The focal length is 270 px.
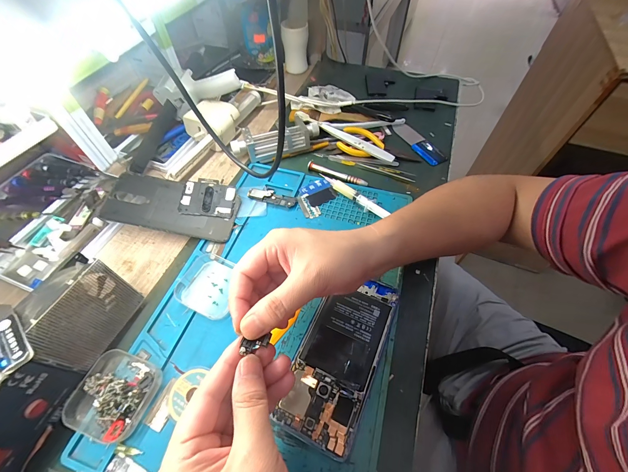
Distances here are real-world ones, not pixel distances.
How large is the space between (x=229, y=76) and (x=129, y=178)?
0.205 metres

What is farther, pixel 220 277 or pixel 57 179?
pixel 57 179

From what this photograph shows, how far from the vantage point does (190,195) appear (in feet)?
1.193

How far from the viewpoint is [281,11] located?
557mm

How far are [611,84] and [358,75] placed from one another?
482 mm

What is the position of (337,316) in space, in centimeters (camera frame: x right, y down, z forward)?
(2.4, 8.3, 28.3)

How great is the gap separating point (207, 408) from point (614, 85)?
834mm

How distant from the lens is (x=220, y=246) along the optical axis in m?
0.345

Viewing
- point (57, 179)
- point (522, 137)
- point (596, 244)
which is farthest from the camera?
point (522, 137)

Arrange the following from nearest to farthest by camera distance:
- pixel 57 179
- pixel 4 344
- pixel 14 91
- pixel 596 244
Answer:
pixel 4 344 → pixel 596 244 → pixel 14 91 → pixel 57 179

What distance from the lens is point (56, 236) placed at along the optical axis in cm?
34.9

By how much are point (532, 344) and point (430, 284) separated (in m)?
0.317

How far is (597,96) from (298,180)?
0.666 m

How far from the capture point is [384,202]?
0.379 m

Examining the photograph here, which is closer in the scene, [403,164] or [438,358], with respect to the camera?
[403,164]

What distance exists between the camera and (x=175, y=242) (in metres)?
0.352

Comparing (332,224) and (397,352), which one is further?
(332,224)

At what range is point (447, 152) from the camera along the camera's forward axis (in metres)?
0.431

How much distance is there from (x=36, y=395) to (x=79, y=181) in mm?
288

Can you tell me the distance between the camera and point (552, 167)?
27.34 inches

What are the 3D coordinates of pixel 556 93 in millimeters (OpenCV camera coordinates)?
(621, -364, 704)

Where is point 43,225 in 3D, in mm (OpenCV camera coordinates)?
(-350, -13, 356)

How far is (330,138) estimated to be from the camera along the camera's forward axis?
0.452 meters
